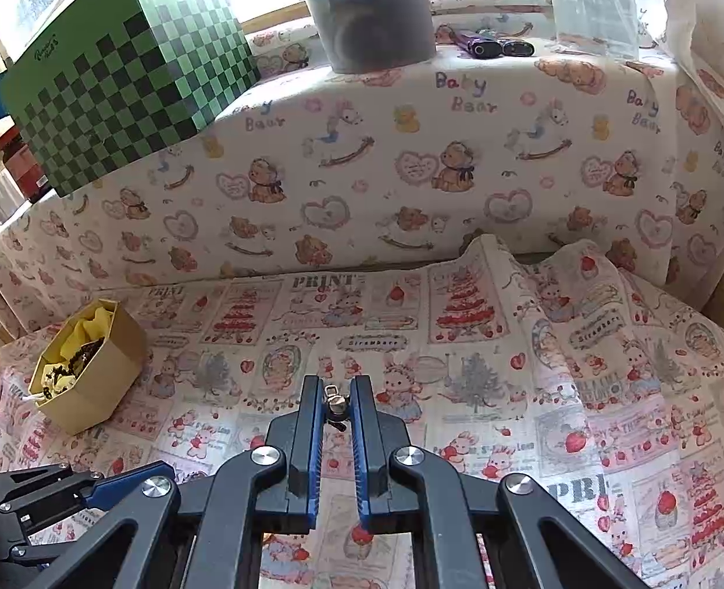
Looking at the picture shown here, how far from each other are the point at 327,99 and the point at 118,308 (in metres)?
0.23

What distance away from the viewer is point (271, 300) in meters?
0.29

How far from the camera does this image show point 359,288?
274 mm

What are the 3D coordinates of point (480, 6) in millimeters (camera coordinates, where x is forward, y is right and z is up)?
(220, 107, 246)

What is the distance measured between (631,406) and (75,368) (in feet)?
1.42

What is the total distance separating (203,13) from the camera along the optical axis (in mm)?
181

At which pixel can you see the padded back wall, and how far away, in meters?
(395, 181), 0.233 meters

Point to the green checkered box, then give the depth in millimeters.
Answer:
[127,76], 155 millimeters

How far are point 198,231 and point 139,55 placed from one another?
0.539 feet

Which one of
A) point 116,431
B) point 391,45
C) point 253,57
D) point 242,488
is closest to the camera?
point 242,488

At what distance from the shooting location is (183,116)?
0.595 feet

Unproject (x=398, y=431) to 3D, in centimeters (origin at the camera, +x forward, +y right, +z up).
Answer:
(9.2, 1.0, -3.7)

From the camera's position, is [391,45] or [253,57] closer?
[391,45]

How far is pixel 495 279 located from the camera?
218 mm

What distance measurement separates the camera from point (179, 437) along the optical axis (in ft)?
0.66

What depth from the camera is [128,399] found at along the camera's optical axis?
0.23 metres

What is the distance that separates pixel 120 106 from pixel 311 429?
0.23 m

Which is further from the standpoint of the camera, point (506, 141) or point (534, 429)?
point (506, 141)

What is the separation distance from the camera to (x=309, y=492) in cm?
7.1

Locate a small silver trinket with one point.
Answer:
(335, 400)
